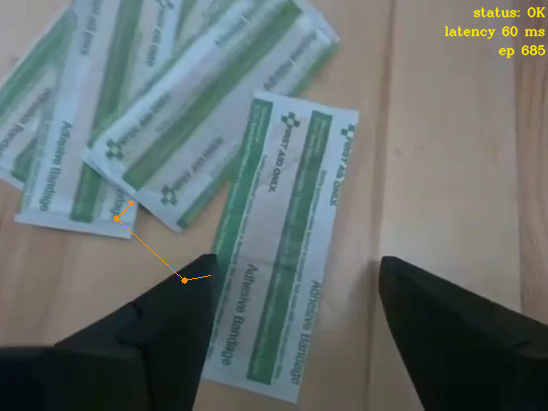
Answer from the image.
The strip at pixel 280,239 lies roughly 0.01 meters from the fingertips.
